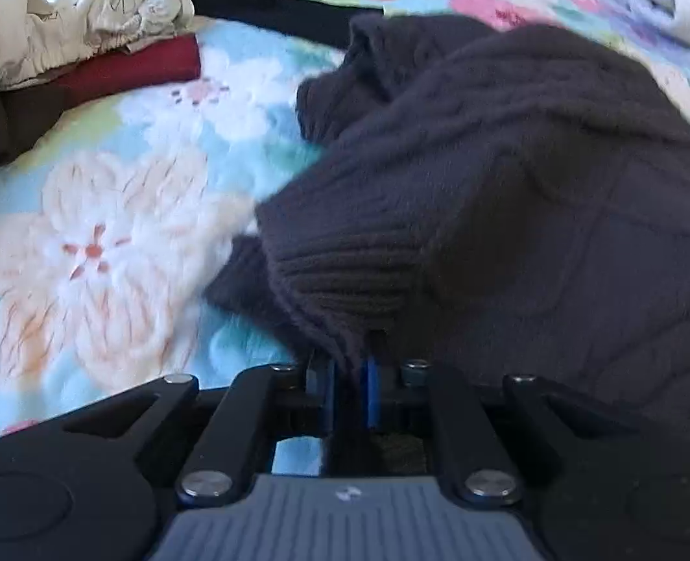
real distance the spot at (x=442, y=380) to the spot at (x=93, y=363):
15 cm
viewer distance to the spot at (x=478, y=435):
7 cm
the spot at (x=436, y=315) camera depth:
16 cm
distance from camera to the spot at (x=442, y=380):
10 cm
depth order the spot at (x=93, y=363) vs the spot at (x=57, y=250) - farther:
The spot at (x=57, y=250)
camera depth of the spot at (x=589, y=193):
22 cm
